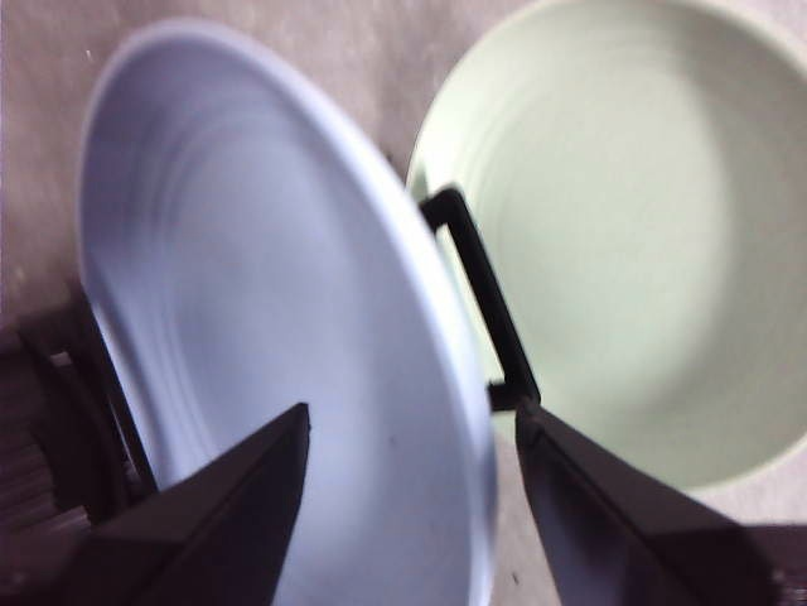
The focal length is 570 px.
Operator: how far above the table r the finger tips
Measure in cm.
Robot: Approximately 17.3 cm
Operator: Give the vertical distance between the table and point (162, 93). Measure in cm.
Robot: Approximately 12.7 cm
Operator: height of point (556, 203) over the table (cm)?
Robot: Approximately 9.8 cm
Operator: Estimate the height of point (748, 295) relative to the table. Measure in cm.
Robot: Approximately 15.3 cm
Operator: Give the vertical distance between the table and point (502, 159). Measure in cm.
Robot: Approximately 8.7 cm
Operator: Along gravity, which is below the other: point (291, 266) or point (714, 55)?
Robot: Point (291, 266)
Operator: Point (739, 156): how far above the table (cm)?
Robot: Approximately 16.6 cm
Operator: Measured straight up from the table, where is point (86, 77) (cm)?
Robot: Approximately 0.0 cm
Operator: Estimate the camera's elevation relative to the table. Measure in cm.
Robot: Approximately 29.0 cm
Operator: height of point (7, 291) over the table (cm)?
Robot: Approximately 0.0 cm
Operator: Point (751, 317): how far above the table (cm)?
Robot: Approximately 15.2 cm
